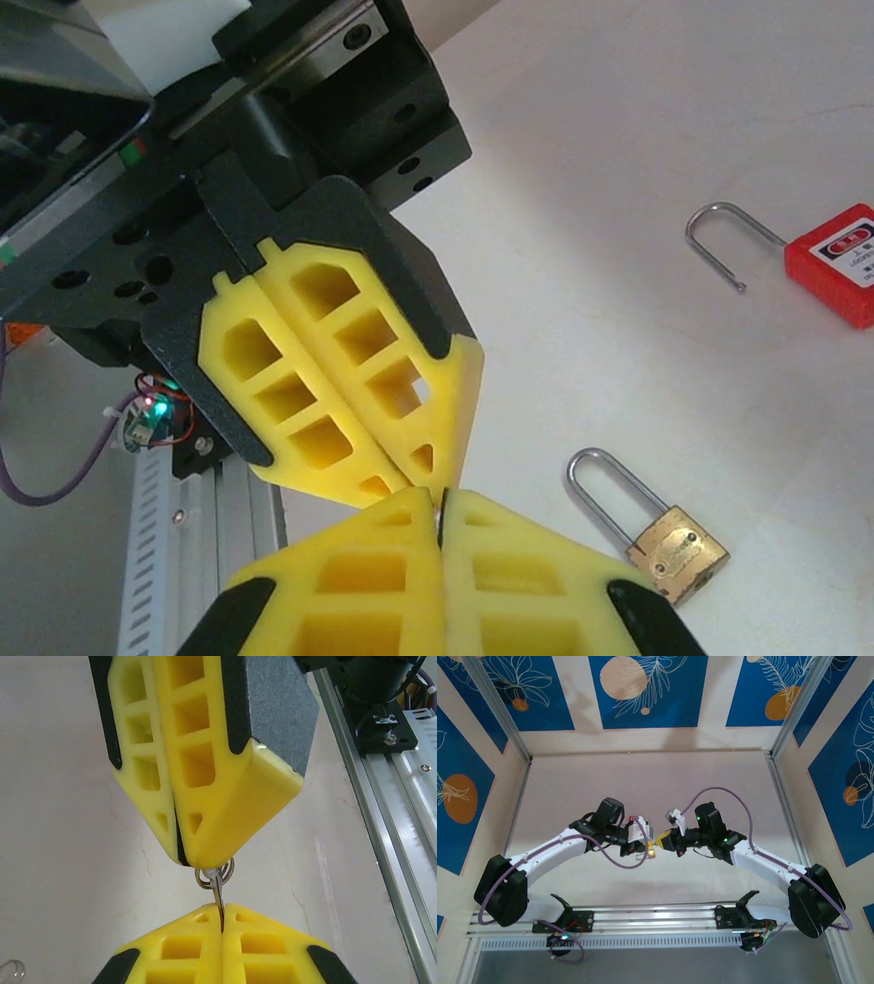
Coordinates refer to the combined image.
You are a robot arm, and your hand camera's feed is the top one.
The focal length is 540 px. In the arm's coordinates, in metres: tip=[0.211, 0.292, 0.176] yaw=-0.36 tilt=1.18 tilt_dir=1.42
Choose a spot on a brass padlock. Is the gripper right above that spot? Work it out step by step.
Brass padlock: pixel (670, 548)
Going straight down, the gripper lands at: (630, 645)
Error right in the image: about 0.024 m
Error up in the image: about 0.030 m
Image right, in the arm's axes = (cos(yaw), sin(yaw)) = (cos(-0.36), sin(-0.36)) = (0.936, -0.352)
Image up, in the arm's axes = (-sin(yaw), cos(yaw)) = (0.352, 0.936)
Move = error right * image right + error up * image up = 0.024 * (0.936, -0.352) + 0.030 * (0.352, 0.936) = (0.033, 0.020) m
New position = tip + move = (0.211, 0.292) + (0.033, 0.020) = (0.244, 0.312) m
Distance to move = sqrt(0.033^2 + 0.020^2) = 0.039 m
Lined up (within 0.02 m)? 0.039 >= 0.02, so no
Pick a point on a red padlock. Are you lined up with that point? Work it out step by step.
Red padlock: pixel (833, 262)
Going straight down, the gripper lands at: (630, 645)
Error right in the image: about 0.120 m
Error up in the image: about 0.136 m
Image right, in the arm's axes = (cos(yaw), sin(yaw)) = (cos(-0.36), sin(-0.36)) = (0.936, -0.352)
Image up, in the arm's axes = (-sin(yaw), cos(yaw)) = (0.352, 0.936)
Move = error right * image right + error up * image up = 0.120 * (0.936, -0.352) + 0.136 * (0.352, 0.936) = (0.160, 0.085) m
New position = tip + move = (0.211, 0.292) + (0.160, 0.085) = (0.371, 0.377) m
Distance to move = sqrt(0.160^2 + 0.085^2) = 0.181 m
Lined up (within 0.02 m)? 0.181 >= 0.02, so no
